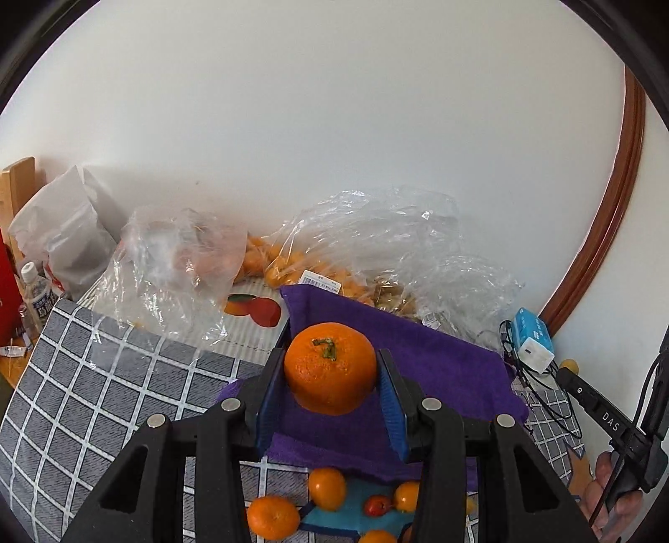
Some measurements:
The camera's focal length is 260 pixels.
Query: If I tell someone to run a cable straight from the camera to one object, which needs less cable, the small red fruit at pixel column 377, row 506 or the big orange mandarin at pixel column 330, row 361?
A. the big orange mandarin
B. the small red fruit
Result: A
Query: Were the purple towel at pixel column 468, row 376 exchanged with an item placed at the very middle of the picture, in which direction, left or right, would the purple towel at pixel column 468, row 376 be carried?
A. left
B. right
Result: A
